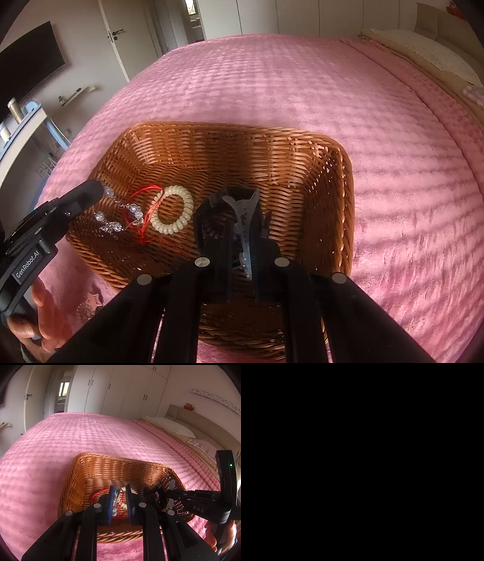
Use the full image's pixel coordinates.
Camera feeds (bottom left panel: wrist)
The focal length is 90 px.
What is the Euclidean distance between the brown wicker basket seen at x=105, y=468 and the pink bedspread seen at x=90, y=437?
Best guess: 0.259 m.
What is the Euclidean distance between pixel x=151, y=513 and pixel x=148, y=418?
Best guess: 1.468 m.
What is the Euclidean distance between pixel x=142, y=490 and pixel x=145, y=403?
Best guess: 2.240 m.
What is the Euclidean distance between pixel x=148, y=515 and pixel x=167, y=467?
Best guess: 0.250 m.
How far is the brown wicker basket seen at x=105, y=468 from where the picture was taken?
I'd estimate 0.237 m.
Tell me how far into the scene pixel x=148, y=515 sits, measured from the camera.
I'd estimate 0.064 m.
Find the depth of pixel x=167, y=467.
Roughly 0.275 m.
Tell me how far into the scene pixel x=142, y=490 sits, measured from the camera.
0.220 m or so.
